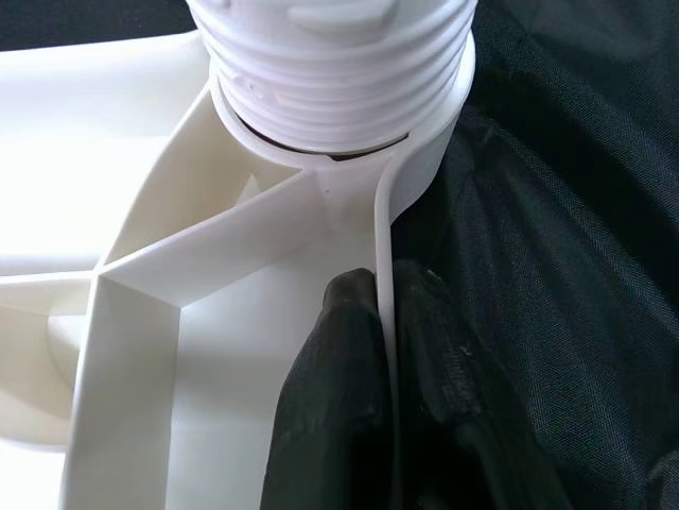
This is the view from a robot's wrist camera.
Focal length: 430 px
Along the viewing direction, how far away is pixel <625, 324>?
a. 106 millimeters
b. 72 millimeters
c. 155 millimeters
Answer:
a
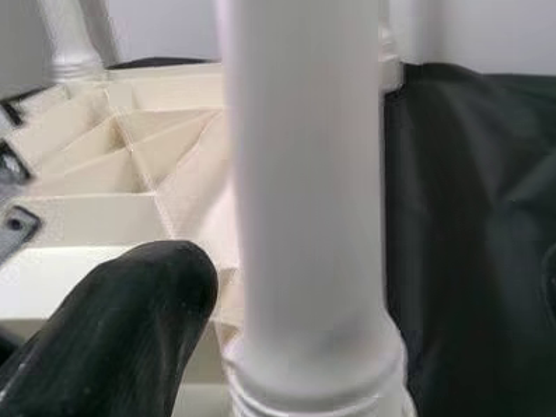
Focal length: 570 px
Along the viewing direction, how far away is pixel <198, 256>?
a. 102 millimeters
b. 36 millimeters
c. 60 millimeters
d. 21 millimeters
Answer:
a
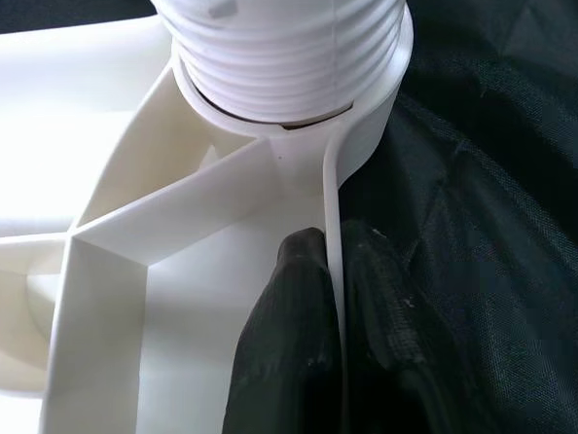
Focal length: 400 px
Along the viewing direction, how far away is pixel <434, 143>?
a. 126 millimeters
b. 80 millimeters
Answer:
a
